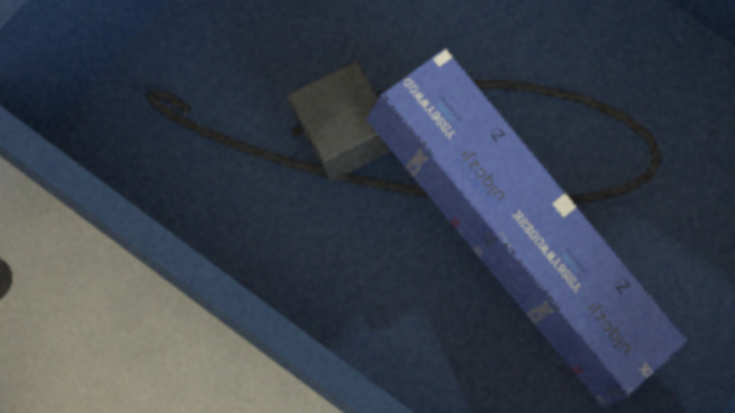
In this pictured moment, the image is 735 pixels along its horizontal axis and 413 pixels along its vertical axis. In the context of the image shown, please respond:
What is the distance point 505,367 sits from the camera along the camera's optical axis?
2.336ft

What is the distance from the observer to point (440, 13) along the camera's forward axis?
76.2 centimetres

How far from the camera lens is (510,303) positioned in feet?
2.362

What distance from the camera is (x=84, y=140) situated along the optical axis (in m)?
0.757

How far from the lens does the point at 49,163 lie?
63.1cm

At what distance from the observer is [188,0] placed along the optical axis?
0.773 metres

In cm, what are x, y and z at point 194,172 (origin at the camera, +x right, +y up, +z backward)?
(-9.1, 1.8, -74.9)

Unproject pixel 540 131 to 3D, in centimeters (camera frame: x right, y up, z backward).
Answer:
(9.3, 4.1, -74.2)

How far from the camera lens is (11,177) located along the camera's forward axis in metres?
0.758

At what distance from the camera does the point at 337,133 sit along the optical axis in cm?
70.7

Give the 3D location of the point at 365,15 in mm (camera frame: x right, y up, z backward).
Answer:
(-1, 105, -765)

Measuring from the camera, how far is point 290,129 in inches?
29.49
